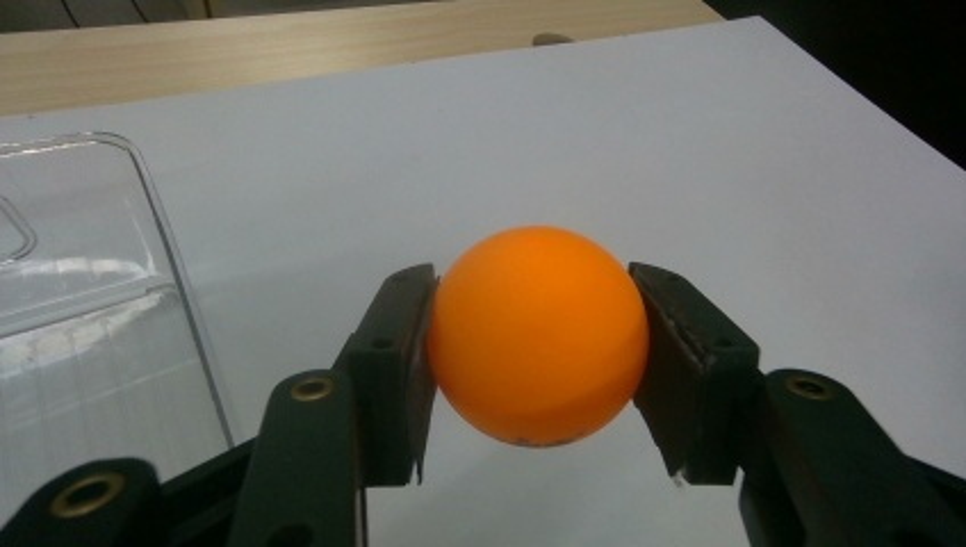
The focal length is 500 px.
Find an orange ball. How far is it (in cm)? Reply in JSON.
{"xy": [538, 327], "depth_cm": 6.9}
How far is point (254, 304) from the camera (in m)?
0.21
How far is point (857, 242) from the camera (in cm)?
32.6
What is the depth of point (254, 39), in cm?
33.3
